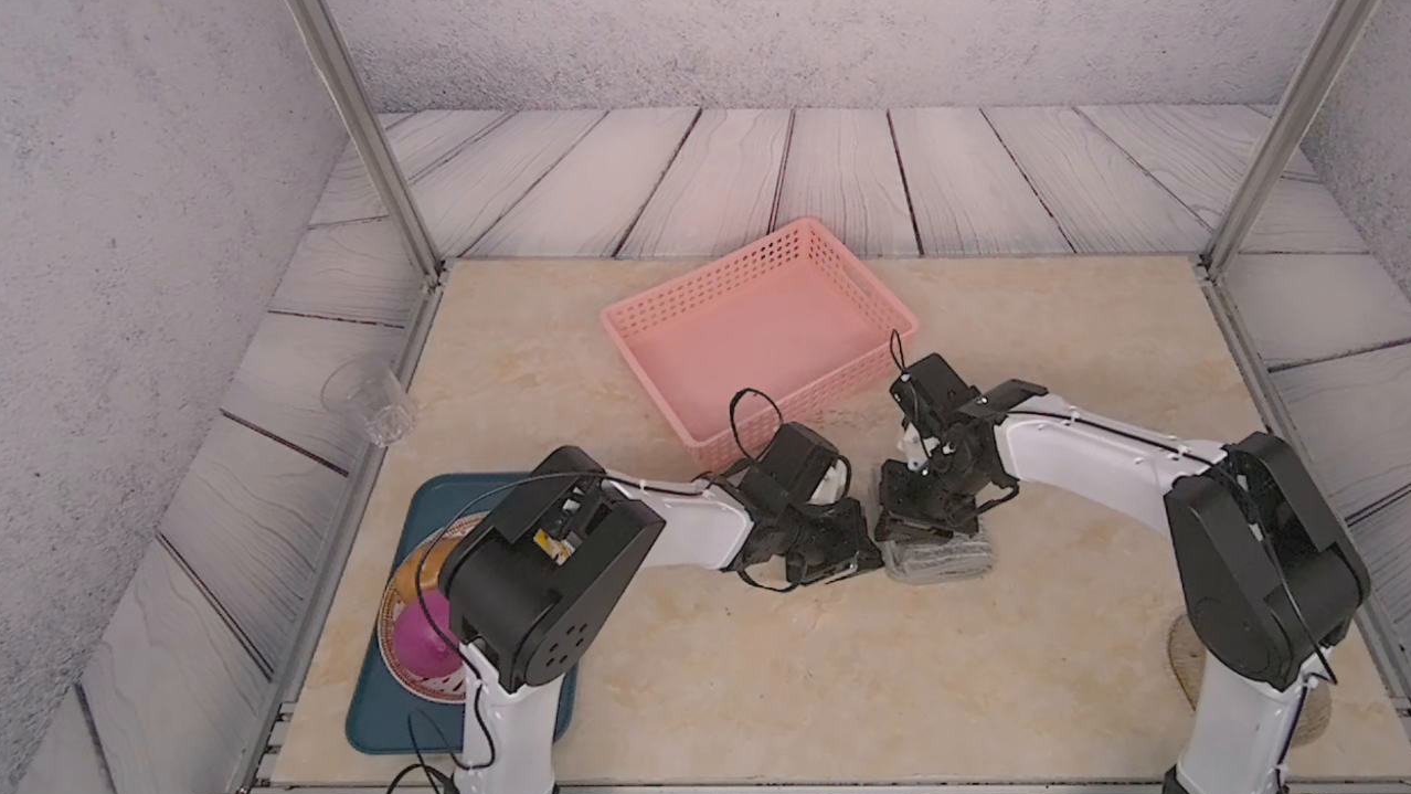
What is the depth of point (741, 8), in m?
0.980
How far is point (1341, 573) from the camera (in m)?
0.513
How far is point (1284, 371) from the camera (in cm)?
112.2
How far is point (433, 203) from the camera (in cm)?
119.4
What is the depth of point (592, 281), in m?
1.222
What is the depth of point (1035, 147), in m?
1.127
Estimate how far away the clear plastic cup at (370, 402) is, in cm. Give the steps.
Edges: (335, 366), (405, 437)
Real size ≈ 11.9 cm
Apparent size = √((405 − 335)² + (437 − 366)²) = 100 px
Focal length ≈ 830 px
Distance = focal length × real size / apparent size = 830 × 11.9 / 100 = 98.8 cm
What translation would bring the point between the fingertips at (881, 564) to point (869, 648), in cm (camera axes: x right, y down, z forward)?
-1.9, 7.2, -5.2
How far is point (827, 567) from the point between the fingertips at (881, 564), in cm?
10.2
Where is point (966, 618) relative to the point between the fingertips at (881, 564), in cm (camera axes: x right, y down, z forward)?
8.7, 4.9, -3.1
